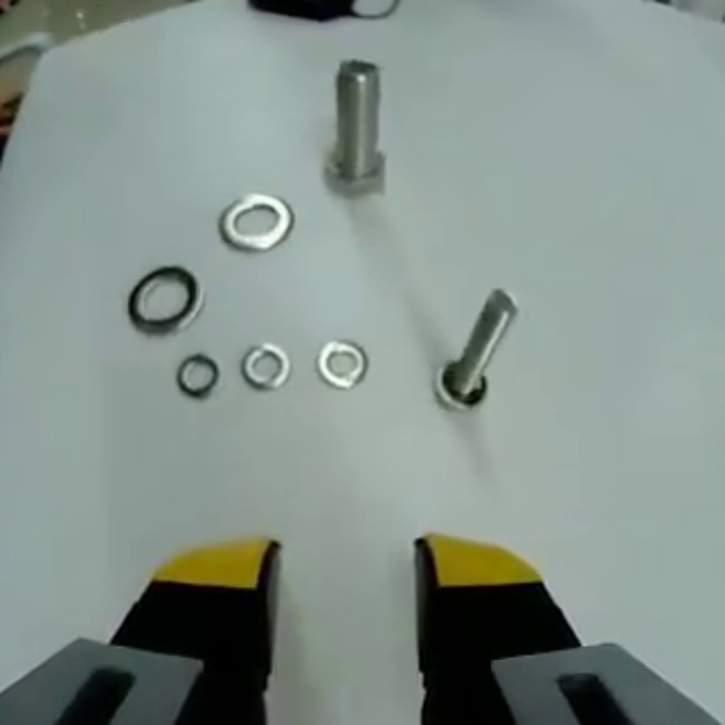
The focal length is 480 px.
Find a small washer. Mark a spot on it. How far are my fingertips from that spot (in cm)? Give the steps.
Where the fingertips would meet: pixel (342, 548), depth ≈ 12.5 cm
Small washer: pixel (257, 203), depth ≈ 23.3 cm
Forward = object depth − fingertip depth = 23.3 − 12.5 = 10.8 cm
Right of the fingertips ≈ -4.0 cm
Down from the fingertips ≈ -12.6 cm
Total distance = √(forward² + right² + down²) = √(10.8² + (-4.0)² + (-12.6)²) = 17.1 cm
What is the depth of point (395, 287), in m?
0.206
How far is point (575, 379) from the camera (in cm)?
18.1
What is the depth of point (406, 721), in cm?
11.7
